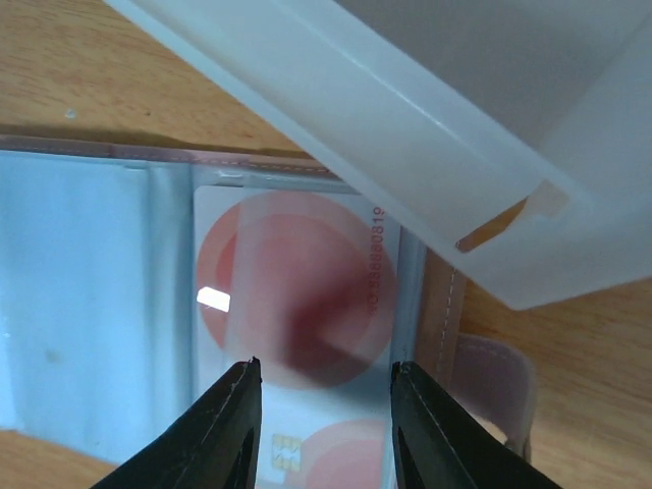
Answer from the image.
How far off is the spot at pixel (214, 451) from whoever took this picture?
A: 6.0cm
B: 12.3cm
C: 2.9cm
D: 25.6cm
A: 6.0cm

How far off is the spot at pixel (100, 214) from whoever took this picture?
A: 15.7cm
B: 11.0cm
C: 5.4cm
D: 7.8cm
B: 11.0cm

How far off is the spot at pixel (488, 357) from whoever took this picture?
A: 5.5cm
B: 19.5cm
C: 10.3cm
C: 10.3cm

How far off is the spot at pixel (261, 346) from whoever took this picture?
A: 10.8cm
B: 22.4cm
A: 10.8cm

How far off is the spot at pixel (99, 256) from whoever took this picture?
A: 11.3cm
B: 32.1cm
C: 6.7cm
D: 19.0cm
A: 11.3cm

How far off is the spot at pixel (93, 466) from whoever took this picture?
A: 14.5cm
B: 6.8cm
A: 14.5cm

camera to the spot at pixel (255, 128) distance pls
A: 10.7cm
B: 4.2cm
C: 16.9cm
D: 6.7cm
A: 10.7cm

